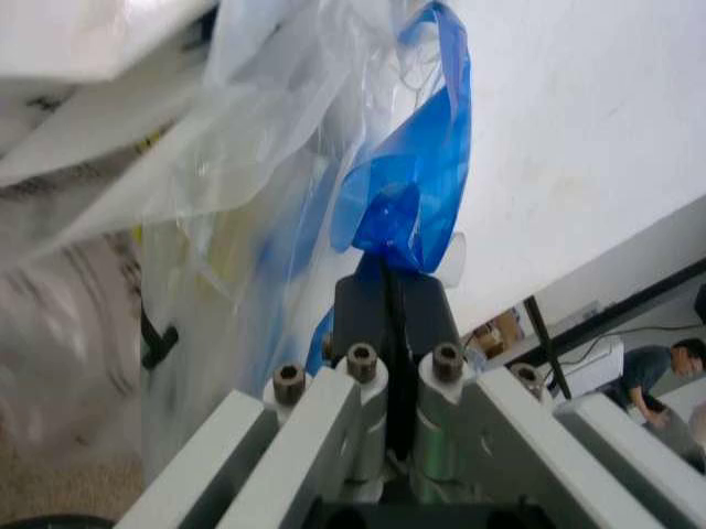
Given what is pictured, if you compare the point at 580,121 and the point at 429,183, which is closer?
the point at 429,183

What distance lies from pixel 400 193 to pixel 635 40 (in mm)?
364

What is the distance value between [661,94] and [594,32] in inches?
5.15

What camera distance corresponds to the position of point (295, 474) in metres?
0.06

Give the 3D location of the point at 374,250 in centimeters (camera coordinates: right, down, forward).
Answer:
(0.8, -0.4, 12.3)

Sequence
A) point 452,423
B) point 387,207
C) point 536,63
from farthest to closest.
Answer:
point 536,63 → point 387,207 → point 452,423

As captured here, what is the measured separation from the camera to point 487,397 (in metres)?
0.07

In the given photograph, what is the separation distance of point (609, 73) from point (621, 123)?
70 mm

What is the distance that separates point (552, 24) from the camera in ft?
1.02

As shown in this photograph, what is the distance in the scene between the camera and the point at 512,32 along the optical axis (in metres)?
0.31

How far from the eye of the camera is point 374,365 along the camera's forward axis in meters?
0.09

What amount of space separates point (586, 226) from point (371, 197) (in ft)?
1.67

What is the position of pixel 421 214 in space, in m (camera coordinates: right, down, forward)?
(0.023, -0.013, 0.119)

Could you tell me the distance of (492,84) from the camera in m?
0.33

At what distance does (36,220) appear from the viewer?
0.965 ft

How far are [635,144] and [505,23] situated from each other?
0.25 meters

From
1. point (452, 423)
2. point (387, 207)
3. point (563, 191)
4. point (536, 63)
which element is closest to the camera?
point (452, 423)

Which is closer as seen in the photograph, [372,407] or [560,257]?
[372,407]

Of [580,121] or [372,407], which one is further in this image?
[580,121]

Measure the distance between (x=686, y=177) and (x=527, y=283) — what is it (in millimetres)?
225

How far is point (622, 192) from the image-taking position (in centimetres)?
47.9

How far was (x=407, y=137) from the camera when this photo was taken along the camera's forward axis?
0.13 m

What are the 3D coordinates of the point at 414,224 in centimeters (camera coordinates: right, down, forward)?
(2.1, -1.1, 11.8)
